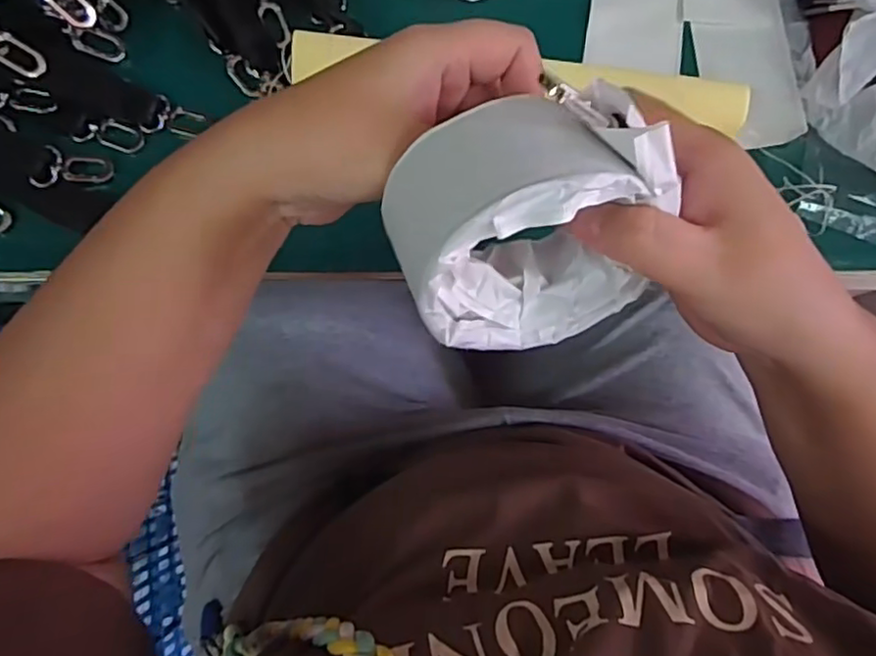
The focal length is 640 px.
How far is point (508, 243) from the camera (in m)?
0.206
